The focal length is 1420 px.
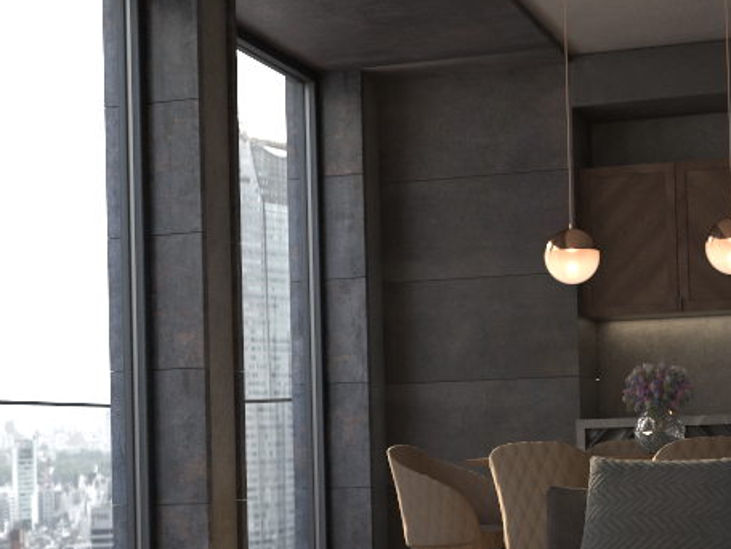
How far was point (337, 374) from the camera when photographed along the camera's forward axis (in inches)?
323

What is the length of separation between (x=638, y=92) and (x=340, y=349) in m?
2.25

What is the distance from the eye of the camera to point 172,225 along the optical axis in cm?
651

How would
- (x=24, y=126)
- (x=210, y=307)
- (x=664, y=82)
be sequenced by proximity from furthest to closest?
(x=664, y=82)
(x=210, y=307)
(x=24, y=126)

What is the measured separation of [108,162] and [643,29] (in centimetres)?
308

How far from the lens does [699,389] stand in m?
8.22

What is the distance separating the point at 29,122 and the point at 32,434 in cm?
123

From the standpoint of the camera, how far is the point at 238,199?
22.3ft

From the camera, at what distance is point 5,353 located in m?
5.57

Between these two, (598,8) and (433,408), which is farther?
(433,408)

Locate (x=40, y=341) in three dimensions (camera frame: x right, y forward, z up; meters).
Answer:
(-1.27, 5.79, -0.27)

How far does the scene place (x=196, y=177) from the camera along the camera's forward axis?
6487 millimetres

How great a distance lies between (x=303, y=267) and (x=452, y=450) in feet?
4.48

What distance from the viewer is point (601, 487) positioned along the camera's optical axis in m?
4.22

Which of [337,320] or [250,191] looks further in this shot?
[337,320]

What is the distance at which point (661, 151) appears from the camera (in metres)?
8.46

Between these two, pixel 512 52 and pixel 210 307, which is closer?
pixel 210 307

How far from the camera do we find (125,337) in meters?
6.37

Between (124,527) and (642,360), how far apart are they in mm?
3495

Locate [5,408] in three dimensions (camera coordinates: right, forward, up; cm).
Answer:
(-136, 554, -52)

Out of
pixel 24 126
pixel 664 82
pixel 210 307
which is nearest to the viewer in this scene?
pixel 24 126

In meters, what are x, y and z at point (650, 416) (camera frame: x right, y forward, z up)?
(1.18, 5.78, -0.59)

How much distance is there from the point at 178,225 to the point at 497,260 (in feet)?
7.83
